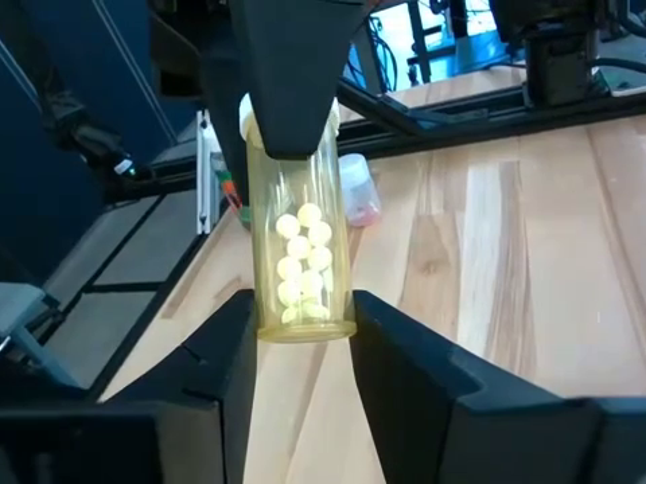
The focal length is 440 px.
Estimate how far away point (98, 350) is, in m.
1.784
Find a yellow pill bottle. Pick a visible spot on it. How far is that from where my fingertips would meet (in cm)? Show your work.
Where the fingertips would meet: at (314, 311), depth ≈ 10.9 cm
Yellow pill bottle: at (303, 280), depth ≈ 9.5 cm
Ahead = object depth - fingertip depth = 9.5 - 10.9 = -1.4 cm
Right of the fingertips ≈ -0.4 cm
Down from the fingertips ≈ -0.9 cm
Straight-line distance = √(ahead² + right² + down²) = √((-1.4)² + (-0.4)² + (-0.9)²) = 1.7 cm
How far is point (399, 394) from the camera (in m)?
0.077
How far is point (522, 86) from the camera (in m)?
0.437
